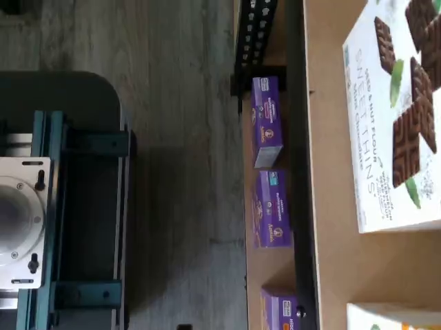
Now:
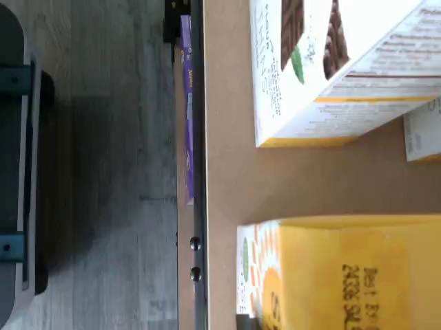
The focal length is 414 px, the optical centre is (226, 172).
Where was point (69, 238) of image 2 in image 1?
[146, 279]
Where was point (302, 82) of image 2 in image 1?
[418, 207]
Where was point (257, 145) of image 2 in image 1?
[360, 231]
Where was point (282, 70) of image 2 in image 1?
[394, 187]
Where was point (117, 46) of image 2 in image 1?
[189, 101]
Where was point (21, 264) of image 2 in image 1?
[115, 309]
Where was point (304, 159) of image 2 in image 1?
[402, 244]
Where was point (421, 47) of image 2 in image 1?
out of view
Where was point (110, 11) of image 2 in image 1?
[183, 70]
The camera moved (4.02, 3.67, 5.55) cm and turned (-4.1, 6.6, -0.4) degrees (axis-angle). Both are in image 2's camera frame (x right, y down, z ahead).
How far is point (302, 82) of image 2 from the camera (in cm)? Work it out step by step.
Match in image 1: (418, 207)
Lens distortion: small
Corrected for the turn = (418, 207) rotated by (4.1, -6.6, 0.4) degrees = (362, 177)
Shift in y = 177 - 82 = 95 px
Pixels from centre = 177 - 172 = 5 px
Depth = (focal length * move down - pixels from centre * move ahead) / shift = (414 * 3.67 - 5 * 5.55) / 95 = (1519.38 - 27.75) / 95 = 1491.63 / 95 = 15.7 cm
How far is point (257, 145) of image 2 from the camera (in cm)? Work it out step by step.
Match in image 1: (360, 231)
Lens distortion: small
Corrected for the turn = (360, 231) rotated by (4.1, -6.6, 0.4) degrees = (308, 200)
Shift in y = 200 - 145 = 55 px
Pixels from centre = 200 - 172 = 28 px
Depth = (focal length * move down - pixels from centre * move ahead) / shift = (414 * 3.67 - 28 * 5.55) / 55 = (1519.38 - 155.4) / 55 = 1363.98 / 55 = 24.8 cm
